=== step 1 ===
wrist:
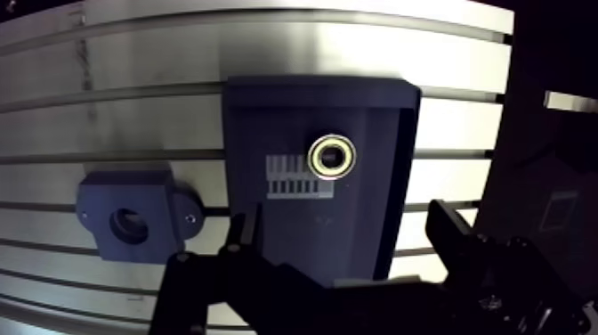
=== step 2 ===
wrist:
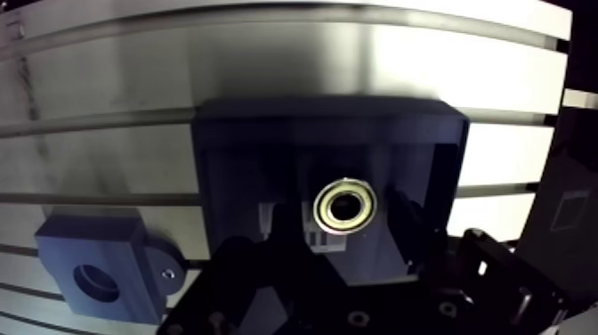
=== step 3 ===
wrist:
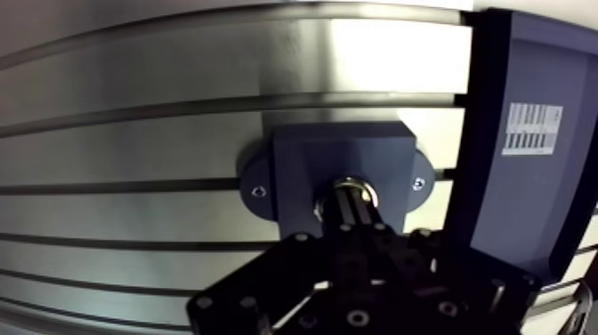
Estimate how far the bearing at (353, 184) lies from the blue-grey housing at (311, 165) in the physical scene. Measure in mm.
Best guess: 24mm.
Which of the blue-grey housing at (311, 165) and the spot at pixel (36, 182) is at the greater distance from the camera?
The spot at pixel (36, 182) is farther.
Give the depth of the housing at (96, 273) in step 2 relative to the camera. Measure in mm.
Estimated at 199mm.
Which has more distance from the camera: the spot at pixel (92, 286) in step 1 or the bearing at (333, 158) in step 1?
The spot at pixel (92, 286) in step 1 is the farther one.
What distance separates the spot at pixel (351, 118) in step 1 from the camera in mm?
Roughly 235mm.
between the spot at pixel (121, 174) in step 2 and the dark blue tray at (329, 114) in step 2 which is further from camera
The spot at pixel (121, 174) in step 2, I'd say.
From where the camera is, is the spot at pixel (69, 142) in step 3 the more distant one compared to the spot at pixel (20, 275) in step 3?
No.
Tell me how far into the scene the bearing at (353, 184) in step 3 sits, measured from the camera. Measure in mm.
Its depth is about 176mm.
